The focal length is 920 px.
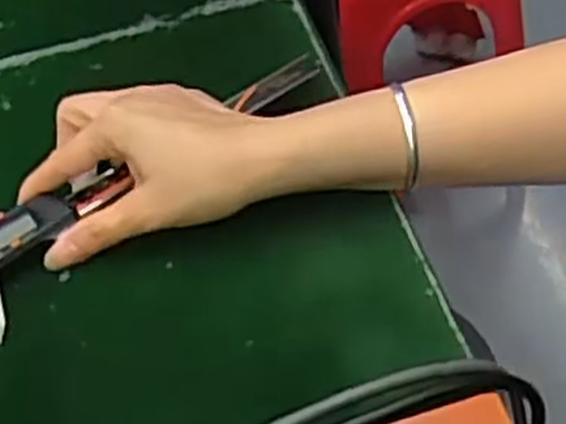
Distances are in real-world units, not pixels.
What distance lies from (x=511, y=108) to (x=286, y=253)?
0.422 ft

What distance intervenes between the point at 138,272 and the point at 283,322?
0.276 ft

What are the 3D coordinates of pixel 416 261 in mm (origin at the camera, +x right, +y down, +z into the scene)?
(64, 24, 441)

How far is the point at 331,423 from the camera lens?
376 millimetres

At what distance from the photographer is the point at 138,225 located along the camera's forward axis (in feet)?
1.487

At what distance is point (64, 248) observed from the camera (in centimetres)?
46.7

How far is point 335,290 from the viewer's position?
1.419 ft

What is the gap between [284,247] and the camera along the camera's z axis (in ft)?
1.488

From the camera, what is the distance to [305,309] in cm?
43.3

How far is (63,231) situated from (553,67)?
0.251 m

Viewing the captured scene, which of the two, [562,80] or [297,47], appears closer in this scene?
[562,80]

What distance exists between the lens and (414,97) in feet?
1.441

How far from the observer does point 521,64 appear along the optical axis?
1.415 ft

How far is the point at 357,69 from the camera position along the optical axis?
4.149 feet

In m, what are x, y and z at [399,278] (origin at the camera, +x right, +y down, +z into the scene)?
(0.055, 0.031, 0.433)

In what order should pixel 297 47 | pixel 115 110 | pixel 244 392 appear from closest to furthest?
pixel 244 392 < pixel 115 110 < pixel 297 47

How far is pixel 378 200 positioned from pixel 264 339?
92 mm

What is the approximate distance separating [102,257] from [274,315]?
0.097 metres

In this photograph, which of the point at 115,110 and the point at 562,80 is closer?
the point at 562,80

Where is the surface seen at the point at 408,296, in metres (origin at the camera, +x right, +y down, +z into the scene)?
(0.058, 0.039, 0.429)

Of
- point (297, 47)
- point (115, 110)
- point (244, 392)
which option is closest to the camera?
point (244, 392)

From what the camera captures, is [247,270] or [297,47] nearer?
[247,270]

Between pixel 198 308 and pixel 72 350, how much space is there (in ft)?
0.197
